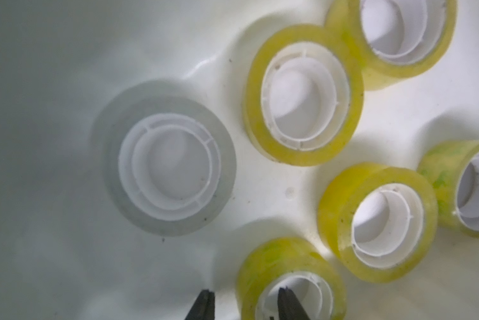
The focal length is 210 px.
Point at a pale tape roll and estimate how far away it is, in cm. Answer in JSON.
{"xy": [380, 244], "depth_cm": 11.1}
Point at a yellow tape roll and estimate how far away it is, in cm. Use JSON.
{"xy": [304, 74], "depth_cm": 9.7}
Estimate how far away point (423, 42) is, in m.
0.087
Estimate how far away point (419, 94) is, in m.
0.106
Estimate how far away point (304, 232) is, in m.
0.110
